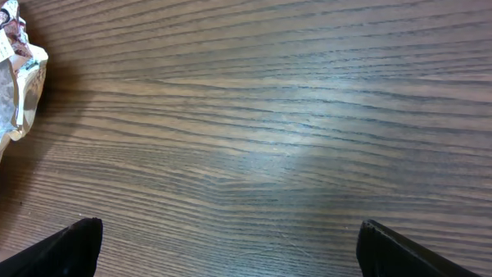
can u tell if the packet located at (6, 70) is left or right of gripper Left, judging by the image.
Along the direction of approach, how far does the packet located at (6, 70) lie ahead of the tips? About 14.2 cm, forward only.
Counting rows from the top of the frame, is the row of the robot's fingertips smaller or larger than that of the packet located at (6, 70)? The row number is larger for the robot's fingertips.
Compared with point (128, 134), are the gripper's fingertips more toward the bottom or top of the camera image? The gripper's fingertips are nearer the bottom of the camera image than point (128, 134).
